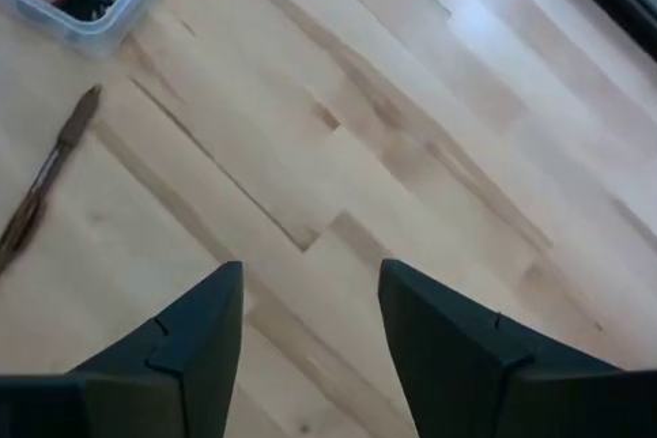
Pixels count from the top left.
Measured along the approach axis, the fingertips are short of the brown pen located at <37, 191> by 6.3 in.
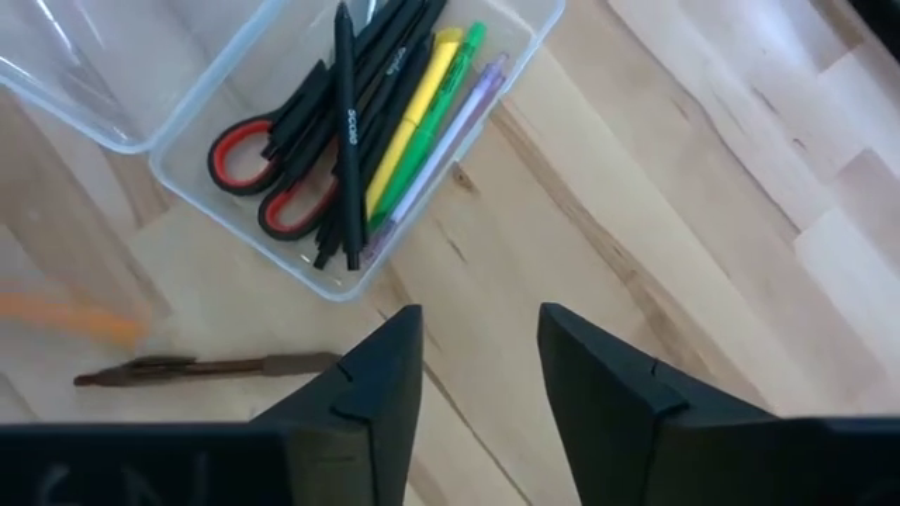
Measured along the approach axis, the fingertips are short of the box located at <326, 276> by 5.6 in.
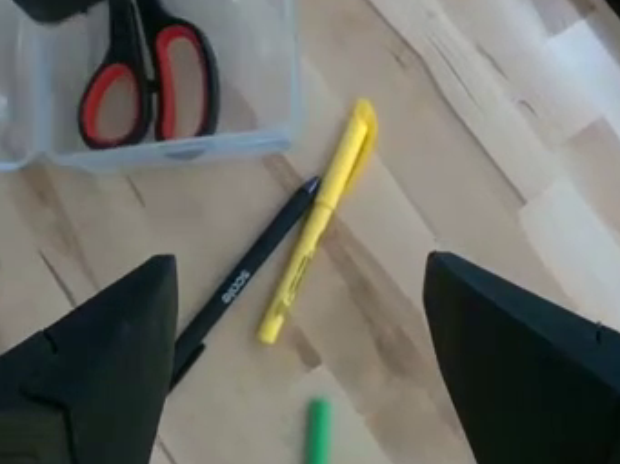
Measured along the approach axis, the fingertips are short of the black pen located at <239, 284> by 6.4 in.
